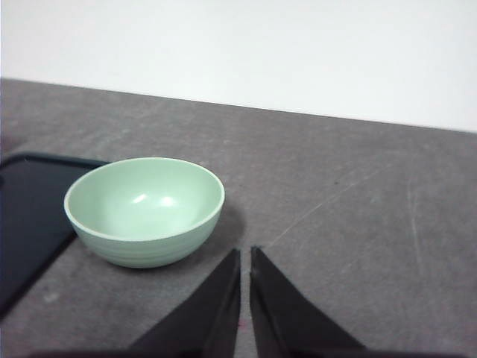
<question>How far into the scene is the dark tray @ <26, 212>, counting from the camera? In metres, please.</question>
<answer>0.35 metres</answer>
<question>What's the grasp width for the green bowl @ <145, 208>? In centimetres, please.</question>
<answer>12 centimetres</answer>
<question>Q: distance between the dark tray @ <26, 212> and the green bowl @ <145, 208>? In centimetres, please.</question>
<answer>12 centimetres</answer>
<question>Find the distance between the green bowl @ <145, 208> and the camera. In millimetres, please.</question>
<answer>367 millimetres</answer>
